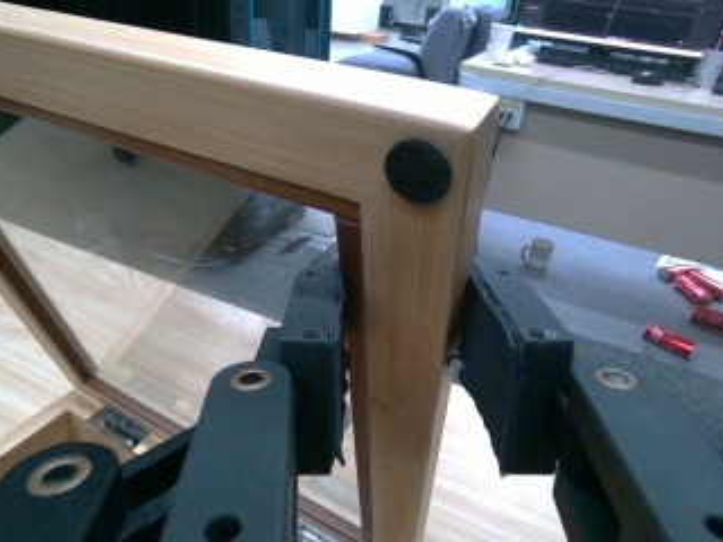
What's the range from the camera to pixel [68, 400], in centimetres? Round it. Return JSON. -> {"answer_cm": 30}
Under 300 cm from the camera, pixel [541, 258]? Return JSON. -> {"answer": true}
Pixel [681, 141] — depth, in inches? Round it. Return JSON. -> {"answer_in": 48}
